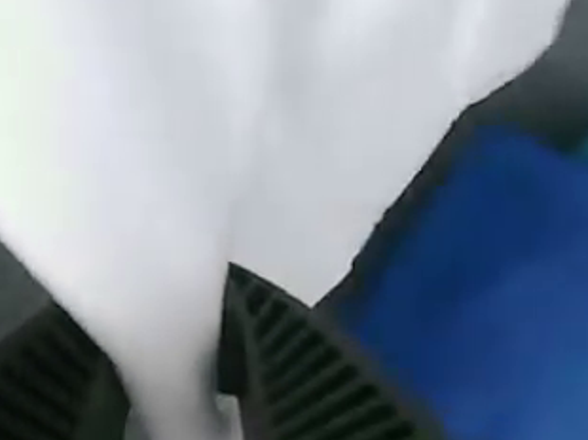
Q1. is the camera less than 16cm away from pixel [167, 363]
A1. yes

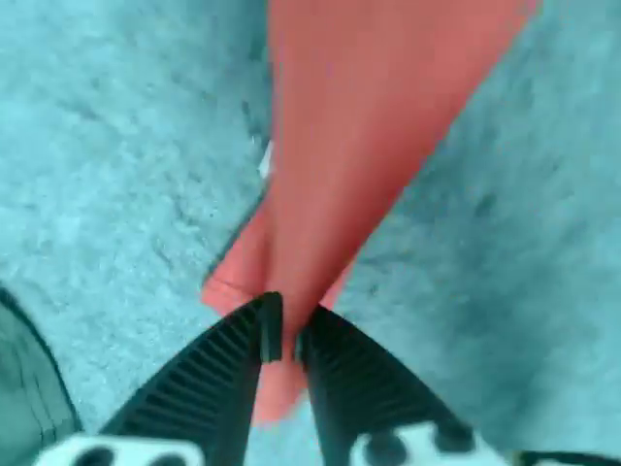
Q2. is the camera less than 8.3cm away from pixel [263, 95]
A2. no

